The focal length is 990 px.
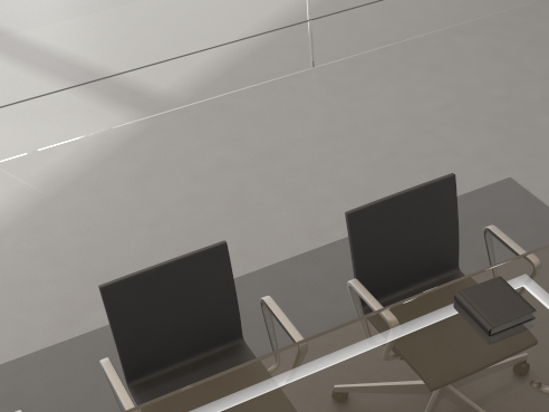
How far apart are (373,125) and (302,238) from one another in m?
1.01

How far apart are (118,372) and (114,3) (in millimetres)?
2046

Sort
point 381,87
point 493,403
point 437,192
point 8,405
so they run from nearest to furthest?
point 493,403, point 437,192, point 8,405, point 381,87

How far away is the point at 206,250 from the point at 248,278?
114 centimetres

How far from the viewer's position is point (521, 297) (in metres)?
2.86

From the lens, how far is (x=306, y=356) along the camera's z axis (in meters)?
2.78

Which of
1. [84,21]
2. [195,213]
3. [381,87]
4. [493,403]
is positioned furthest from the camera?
[381,87]

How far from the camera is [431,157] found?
16.0 feet

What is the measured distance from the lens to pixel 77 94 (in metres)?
5.16

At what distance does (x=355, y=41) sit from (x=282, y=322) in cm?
309

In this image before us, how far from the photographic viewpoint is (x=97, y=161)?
509cm

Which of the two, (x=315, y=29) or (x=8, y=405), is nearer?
(x=8, y=405)

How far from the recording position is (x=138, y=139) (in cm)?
524

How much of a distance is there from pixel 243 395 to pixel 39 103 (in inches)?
113

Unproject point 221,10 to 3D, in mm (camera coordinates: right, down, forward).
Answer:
(-280, -1035, 5290)

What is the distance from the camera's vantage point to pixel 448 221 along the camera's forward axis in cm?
337

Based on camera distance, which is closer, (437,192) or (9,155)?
(437,192)

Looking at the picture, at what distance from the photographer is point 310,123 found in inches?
206

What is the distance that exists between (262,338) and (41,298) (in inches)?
39.5

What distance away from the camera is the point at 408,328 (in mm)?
2835

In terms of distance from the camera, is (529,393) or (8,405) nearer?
(529,393)

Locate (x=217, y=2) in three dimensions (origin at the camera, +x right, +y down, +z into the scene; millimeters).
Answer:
(-302, -1069, 5255)

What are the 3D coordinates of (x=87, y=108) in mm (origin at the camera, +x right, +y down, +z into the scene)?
(-979, -508, 5229)
